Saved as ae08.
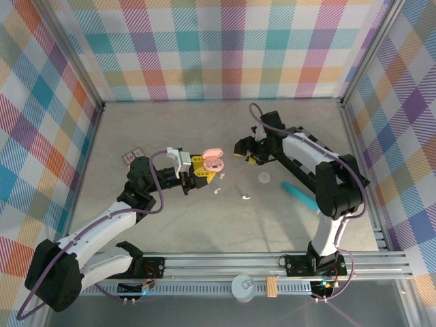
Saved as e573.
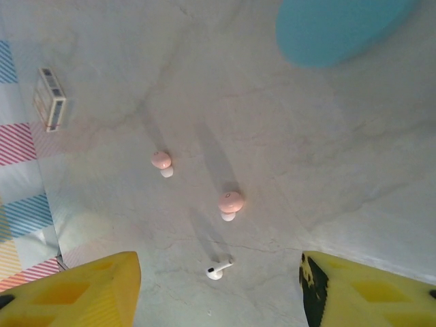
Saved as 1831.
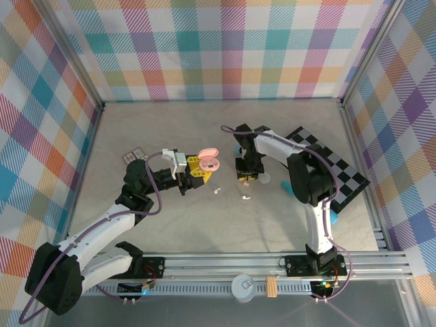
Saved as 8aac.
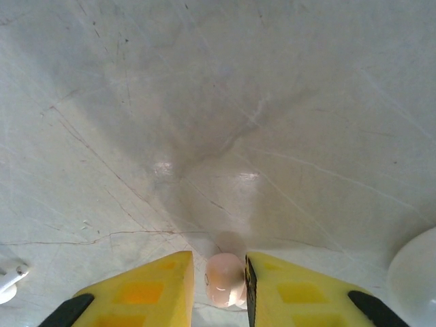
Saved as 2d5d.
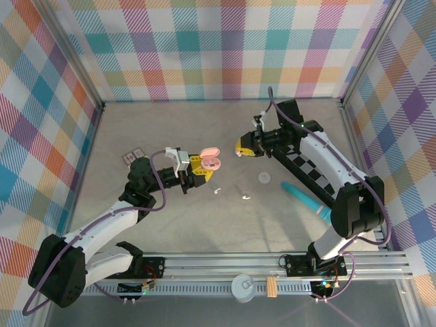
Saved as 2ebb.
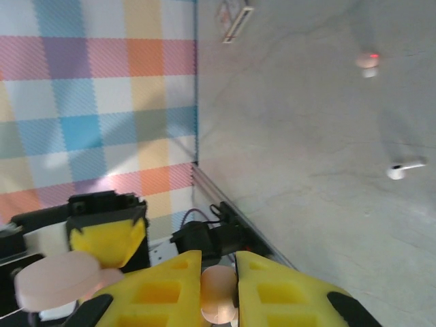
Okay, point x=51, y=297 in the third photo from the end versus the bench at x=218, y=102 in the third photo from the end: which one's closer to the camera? the bench at x=218, y=102 in the third photo from the end
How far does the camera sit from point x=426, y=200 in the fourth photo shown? 7.8 centimetres
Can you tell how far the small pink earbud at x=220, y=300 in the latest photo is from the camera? 8.2 centimetres
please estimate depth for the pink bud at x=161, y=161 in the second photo 25.0 centimetres
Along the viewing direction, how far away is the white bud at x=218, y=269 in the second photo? 23.5 centimetres
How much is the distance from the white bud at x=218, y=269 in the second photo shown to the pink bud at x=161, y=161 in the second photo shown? 11.0 centimetres
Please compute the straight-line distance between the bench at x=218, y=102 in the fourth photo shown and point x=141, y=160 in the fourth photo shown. 3.2 centimetres
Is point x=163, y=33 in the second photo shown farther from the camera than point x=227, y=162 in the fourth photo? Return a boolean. true
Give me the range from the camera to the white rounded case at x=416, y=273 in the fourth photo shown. 7.7 centimetres
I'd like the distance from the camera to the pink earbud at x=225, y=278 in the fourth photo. 9.2 centimetres
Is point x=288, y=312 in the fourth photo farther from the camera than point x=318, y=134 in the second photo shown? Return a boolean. false
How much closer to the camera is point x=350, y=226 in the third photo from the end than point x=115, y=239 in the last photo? 9.7 centimetres
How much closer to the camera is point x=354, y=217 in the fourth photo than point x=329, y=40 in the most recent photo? 22.6 centimetres
